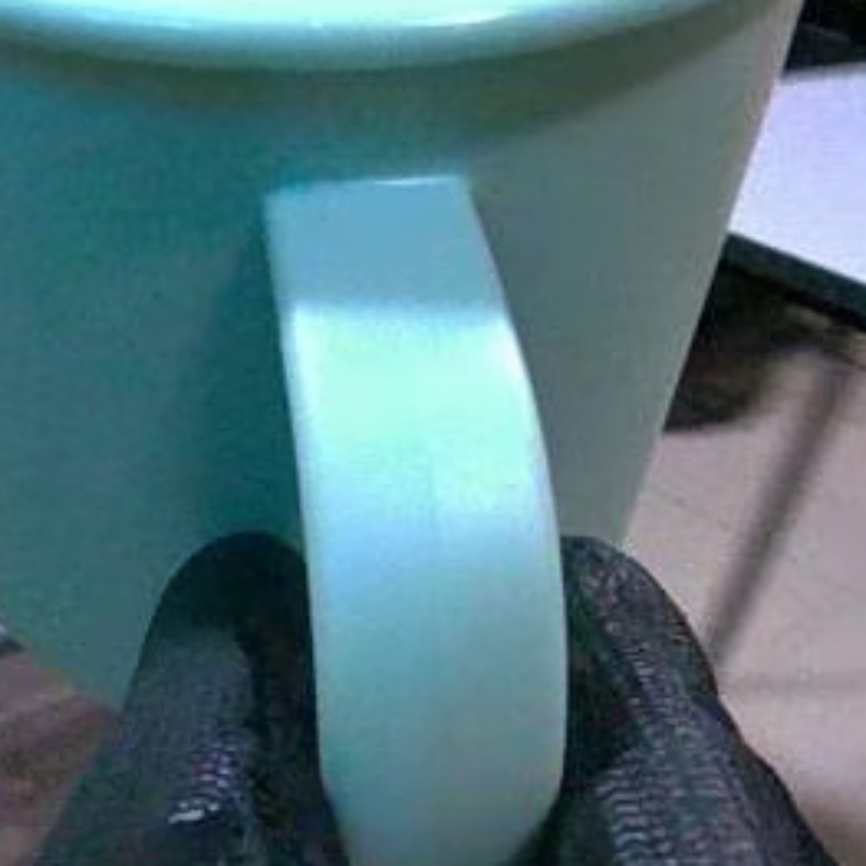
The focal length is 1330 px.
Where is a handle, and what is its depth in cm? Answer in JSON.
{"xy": [433, 535], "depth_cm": 6.3}
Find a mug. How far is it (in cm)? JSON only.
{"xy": [291, 80], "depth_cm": 7.2}
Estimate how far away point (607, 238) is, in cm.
8.9
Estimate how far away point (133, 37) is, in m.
0.070
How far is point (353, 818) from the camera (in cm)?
6.5
